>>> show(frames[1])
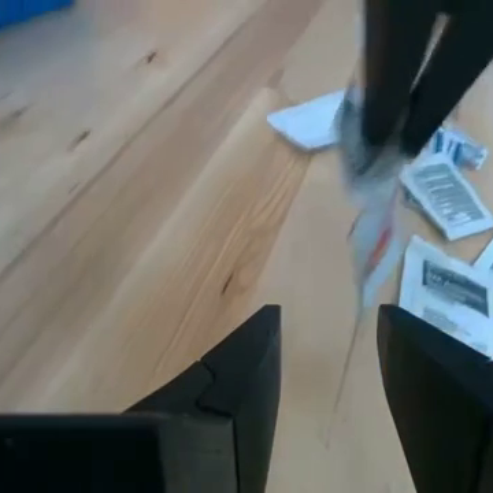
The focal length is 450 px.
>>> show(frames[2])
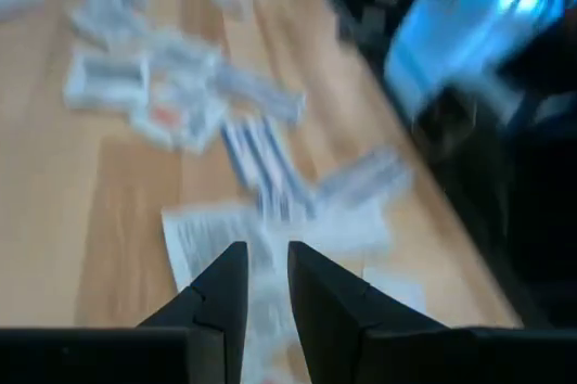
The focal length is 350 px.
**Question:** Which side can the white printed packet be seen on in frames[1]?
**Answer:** right

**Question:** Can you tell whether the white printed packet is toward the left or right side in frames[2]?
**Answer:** left

